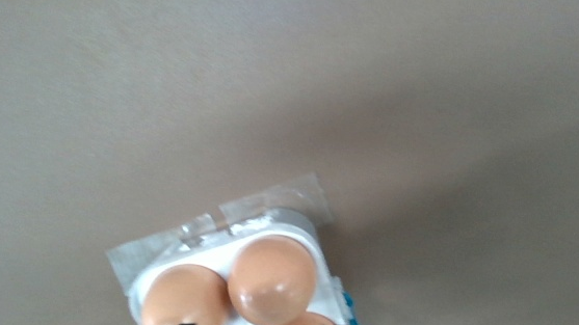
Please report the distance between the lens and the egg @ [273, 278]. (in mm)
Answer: Close to 183 millimetres.
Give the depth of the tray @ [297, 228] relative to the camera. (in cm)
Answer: Around 19.8 centimetres.
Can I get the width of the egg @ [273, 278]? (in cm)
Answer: That'd be about 3.9 centimetres.
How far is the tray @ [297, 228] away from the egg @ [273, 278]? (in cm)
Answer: My estimate is 2.9 centimetres.
